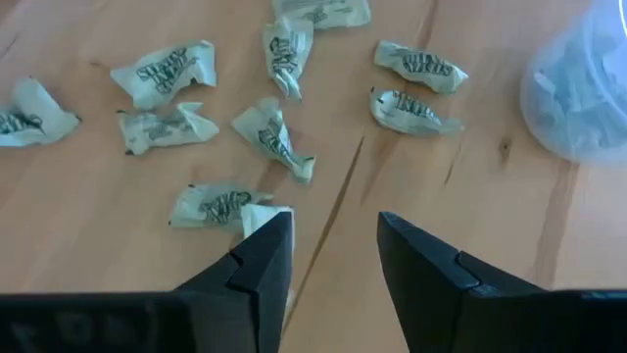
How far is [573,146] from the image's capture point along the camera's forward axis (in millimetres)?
181

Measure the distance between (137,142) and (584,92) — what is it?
229 millimetres

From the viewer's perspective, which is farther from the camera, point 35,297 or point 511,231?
point 511,231

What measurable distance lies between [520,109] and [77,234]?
10.46 inches

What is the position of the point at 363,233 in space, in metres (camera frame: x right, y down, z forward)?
(0.029, 0.032, 0.176)

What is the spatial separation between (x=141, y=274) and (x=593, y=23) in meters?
0.246

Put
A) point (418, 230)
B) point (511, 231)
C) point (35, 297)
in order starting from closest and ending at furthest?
point (35, 297) → point (418, 230) → point (511, 231)

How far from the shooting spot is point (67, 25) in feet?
0.614

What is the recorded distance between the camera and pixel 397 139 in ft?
0.618

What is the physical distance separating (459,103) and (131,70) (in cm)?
19.2

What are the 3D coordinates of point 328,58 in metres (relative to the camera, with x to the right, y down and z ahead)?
(0.011, -0.071, 0.196)

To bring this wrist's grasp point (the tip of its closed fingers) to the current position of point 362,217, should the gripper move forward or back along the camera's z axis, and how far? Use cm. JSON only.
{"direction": "forward", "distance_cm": 6.9}

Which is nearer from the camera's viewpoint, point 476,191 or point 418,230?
point 418,230

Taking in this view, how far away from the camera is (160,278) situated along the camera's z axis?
0.163 metres

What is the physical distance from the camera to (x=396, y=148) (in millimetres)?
187

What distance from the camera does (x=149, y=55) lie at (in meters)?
0.180

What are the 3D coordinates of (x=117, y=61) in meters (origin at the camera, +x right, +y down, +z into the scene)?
(-0.113, -0.066, 0.185)

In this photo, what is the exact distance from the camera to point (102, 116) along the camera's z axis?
0.178 m

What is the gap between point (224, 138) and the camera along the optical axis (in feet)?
0.592

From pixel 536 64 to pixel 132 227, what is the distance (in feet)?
0.833

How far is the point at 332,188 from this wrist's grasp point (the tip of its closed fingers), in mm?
71

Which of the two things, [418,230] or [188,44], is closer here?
[418,230]

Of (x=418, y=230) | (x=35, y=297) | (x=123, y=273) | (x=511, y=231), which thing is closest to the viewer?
(x=35, y=297)

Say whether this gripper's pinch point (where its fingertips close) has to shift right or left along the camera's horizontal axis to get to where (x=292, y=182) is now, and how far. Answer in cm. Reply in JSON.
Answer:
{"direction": "left", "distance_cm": 2.1}

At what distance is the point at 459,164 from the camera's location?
0.618 ft

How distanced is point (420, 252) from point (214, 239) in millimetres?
123

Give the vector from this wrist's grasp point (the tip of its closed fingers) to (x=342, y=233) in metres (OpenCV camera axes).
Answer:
(0.007, 0.014, 0.066)
